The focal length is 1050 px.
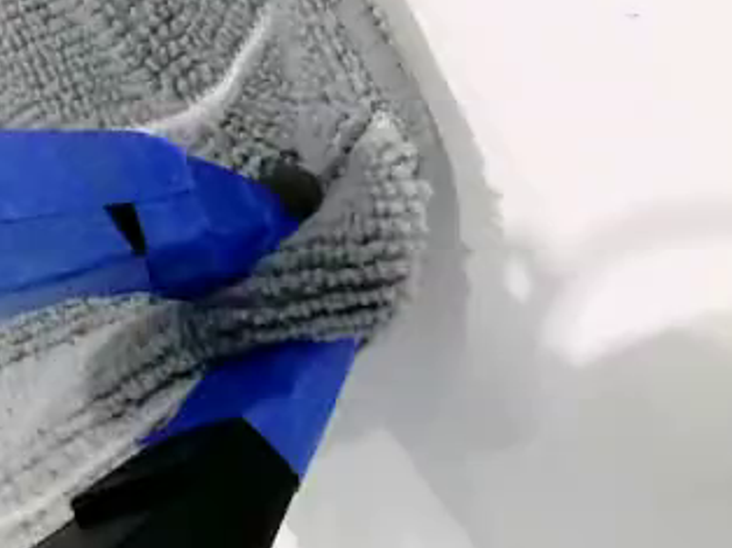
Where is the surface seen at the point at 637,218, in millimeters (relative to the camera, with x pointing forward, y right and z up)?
(121, 32, 6)

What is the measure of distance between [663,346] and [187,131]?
0.068 metres

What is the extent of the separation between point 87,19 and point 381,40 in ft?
0.139

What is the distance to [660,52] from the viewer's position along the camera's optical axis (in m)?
0.115

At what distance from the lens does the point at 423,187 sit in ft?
0.418

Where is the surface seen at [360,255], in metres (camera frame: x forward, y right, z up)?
(0.125, -0.001, 0.002)

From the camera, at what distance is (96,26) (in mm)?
142

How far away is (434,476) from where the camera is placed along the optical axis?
140mm

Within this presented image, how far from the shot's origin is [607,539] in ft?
0.440

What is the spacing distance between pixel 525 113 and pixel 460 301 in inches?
1.00

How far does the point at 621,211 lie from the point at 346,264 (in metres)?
0.033

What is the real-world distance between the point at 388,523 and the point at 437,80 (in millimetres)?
60

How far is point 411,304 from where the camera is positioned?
133mm

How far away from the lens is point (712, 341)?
0.401 feet

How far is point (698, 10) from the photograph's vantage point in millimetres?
112

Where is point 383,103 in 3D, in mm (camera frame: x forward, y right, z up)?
(129, 2, 21)

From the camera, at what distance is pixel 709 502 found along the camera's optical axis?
0.420 feet
